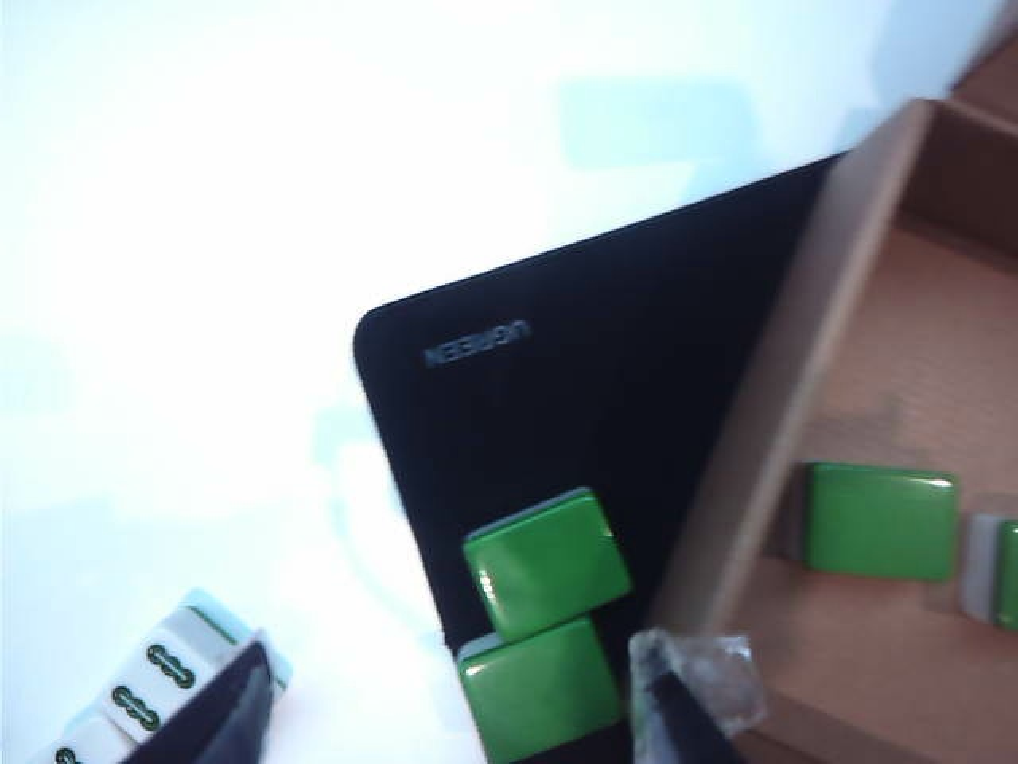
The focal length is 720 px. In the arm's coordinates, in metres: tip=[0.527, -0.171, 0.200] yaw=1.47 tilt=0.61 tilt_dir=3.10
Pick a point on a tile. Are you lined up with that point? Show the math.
Tile: at (546, 564)
Where the gripper would land if lowered straight down: (506, 551)
Error right in the image: about 0.012 m
Error up in the image: about -0.004 m
Image right, in the arm's axes = (cos(yaw), sin(yaw)) = (cos(1.47), sin(1.47)) = (0.101, 0.995)
Image up, in the arm's axes = (-sin(yaw), cos(yaw)) = (-0.995, 0.101)
Move = error right * image right + error up * image up = 0.012 * (0.101, 0.995) + (-0.004) * (-0.995, 0.101) = (0.005, 0.012) m
Target = tip + move = (0.527, -0.171) + (0.005, 0.012) = (0.532, -0.159) m
Distance to move = sqrt(0.005^2 + 0.012^2) = 0.013 m
Lined up (within 0.02 m)? 0.013 < 0.02, so yes
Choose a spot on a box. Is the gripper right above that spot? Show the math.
Box: at (885, 362)
Where the gripper would land if lowered straight down: (506, 551)
Error right in the image: about 0.122 m
Error up in the image: about 0.063 m
Image right, in the arm's axes = (cos(yaw), sin(yaw)) = (cos(1.47), sin(1.47)) = (0.101, 0.995)
Image up, in the arm's axes = (-sin(yaw), cos(yaw)) = (-0.995, 0.101)
Move = error right * image right + error up * image up = 0.122 * (0.101, 0.995) + 0.063 * (-0.995, 0.101) = (-0.050, 0.128) m
Target = tip + move = (0.527, -0.171) + (-0.050, 0.128) = (0.477, -0.043) m
Distance to move = sqrt((-0.050)^2 + 0.128^2) = 0.137 m
Lined up (within 0.02 m)? 0.137 >= 0.02, so no
